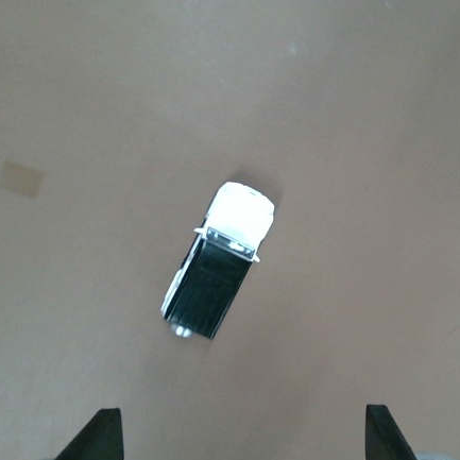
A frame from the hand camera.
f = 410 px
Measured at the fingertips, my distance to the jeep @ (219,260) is 17.6 cm.
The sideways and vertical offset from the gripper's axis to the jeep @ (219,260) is 3.2 cm left and 4.7 cm up.
